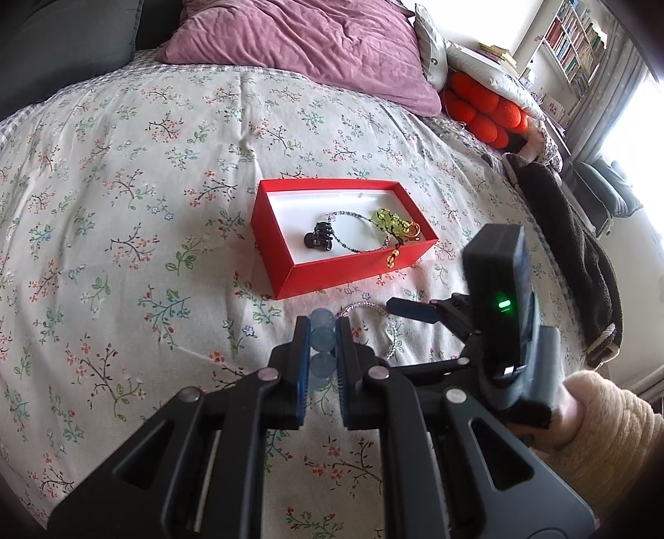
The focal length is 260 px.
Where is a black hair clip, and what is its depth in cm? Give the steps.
Location: (319, 240)
Endpoints: (317, 249), (318, 222)
Size in pixels = √((318 - 317)² + (249 - 222)²) = 27 px
Actual size ≈ 2.3 cm
Distance from the camera = focal length × actual size / size in pixels = 260 × 2.3 / 27 = 22.1 cm
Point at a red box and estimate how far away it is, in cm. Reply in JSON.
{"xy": [291, 279], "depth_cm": 19.3}
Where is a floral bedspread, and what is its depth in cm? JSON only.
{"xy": [135, 287], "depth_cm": 17.1}
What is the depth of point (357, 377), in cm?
7.5
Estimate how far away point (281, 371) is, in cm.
8.1
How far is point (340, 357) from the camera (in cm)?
9.1
